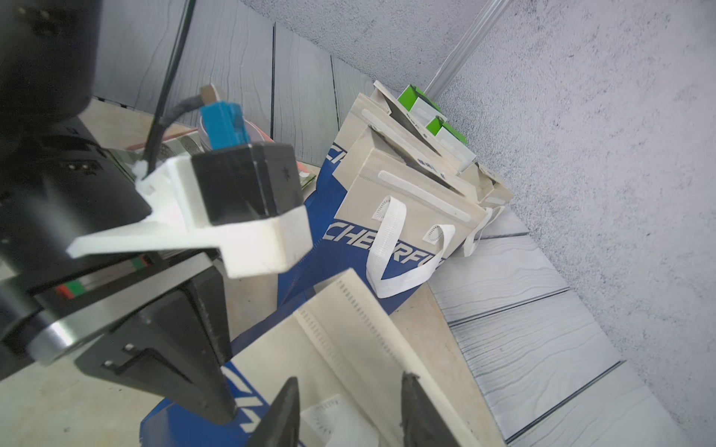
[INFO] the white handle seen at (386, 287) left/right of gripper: Right
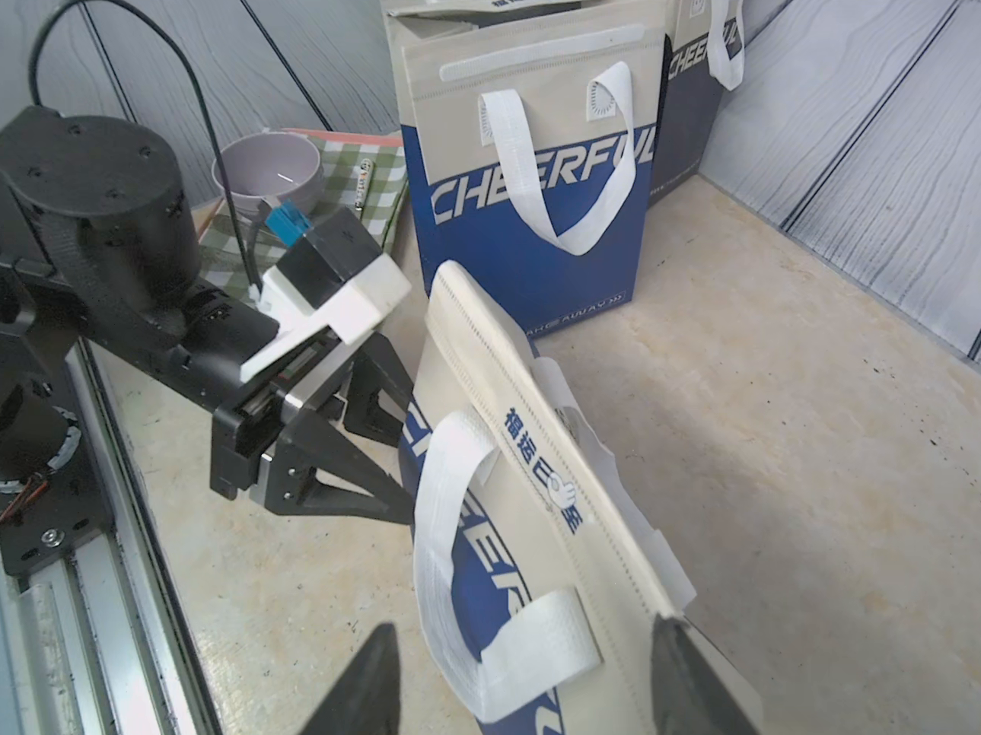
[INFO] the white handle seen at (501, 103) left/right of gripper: Left
